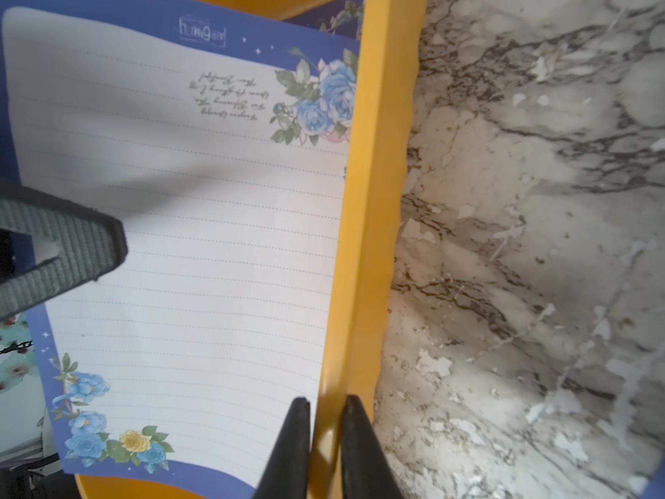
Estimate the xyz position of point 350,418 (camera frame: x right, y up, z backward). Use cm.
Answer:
(0.5, -4.4, -8.2)

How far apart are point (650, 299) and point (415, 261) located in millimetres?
80

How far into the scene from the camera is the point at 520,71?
5.04 inches

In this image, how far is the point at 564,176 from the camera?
0.118 metres

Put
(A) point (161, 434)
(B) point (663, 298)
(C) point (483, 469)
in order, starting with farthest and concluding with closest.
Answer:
(A) point (161, 434) → (C) point (483, 469) → (B) point (663, 298)

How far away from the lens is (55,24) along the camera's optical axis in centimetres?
9.6

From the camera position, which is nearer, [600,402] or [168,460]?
[600,402]

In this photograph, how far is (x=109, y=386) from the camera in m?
0.139

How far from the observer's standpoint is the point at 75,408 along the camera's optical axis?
0.458 ft

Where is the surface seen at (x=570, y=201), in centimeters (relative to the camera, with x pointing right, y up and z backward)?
(9.1, 1.7, -11.7)

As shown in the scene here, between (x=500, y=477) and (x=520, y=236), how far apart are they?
9.4cm

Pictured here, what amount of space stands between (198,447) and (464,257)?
0.163 m

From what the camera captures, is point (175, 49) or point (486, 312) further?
point (486, 312)

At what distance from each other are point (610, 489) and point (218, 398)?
160mm

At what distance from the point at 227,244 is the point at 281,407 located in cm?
8.0

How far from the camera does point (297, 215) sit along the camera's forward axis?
0.127 m

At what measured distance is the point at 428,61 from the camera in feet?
0.491

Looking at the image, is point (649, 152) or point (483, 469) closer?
point (649, 152)

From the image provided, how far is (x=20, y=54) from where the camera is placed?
9.5 centimetres

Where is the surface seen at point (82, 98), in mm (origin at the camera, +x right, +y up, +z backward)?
(-93, 52, -103)

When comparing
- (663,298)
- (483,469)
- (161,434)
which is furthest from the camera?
(161,434)

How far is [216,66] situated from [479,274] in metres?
0.137

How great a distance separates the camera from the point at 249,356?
0.139 m
